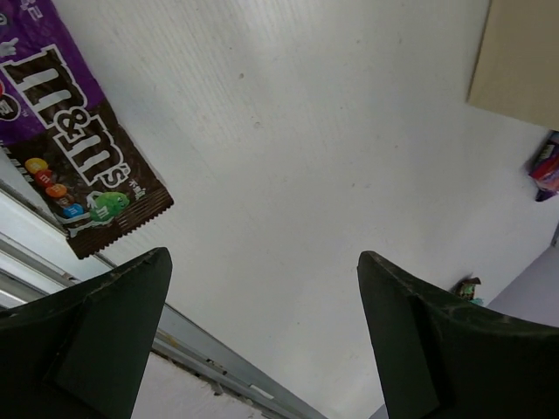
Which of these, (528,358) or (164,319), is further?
(164,319)

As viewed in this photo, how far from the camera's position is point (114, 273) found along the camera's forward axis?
0.10 metres

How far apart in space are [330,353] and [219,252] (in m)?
0.29

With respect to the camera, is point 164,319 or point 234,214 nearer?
point 234,214

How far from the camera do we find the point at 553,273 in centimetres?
85.1

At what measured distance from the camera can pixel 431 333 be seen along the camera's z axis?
7.5 cm

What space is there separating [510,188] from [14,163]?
596mm

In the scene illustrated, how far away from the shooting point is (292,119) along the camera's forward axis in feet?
0.79

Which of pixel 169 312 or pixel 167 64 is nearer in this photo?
pixel 167 64

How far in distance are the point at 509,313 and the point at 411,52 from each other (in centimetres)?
81.9

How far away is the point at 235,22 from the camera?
18.8cm

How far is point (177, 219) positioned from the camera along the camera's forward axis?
0.772 ft

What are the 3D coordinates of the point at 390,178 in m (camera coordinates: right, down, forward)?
(0.117, -0.034, 0.340)

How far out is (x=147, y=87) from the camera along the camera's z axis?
182mm

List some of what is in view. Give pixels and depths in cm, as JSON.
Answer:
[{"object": "candy pack", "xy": [74, 161], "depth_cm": 16.5}]

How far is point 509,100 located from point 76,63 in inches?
13.44

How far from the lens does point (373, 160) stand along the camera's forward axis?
0.31m

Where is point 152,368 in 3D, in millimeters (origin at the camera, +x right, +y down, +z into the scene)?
(-106, 137, 299)
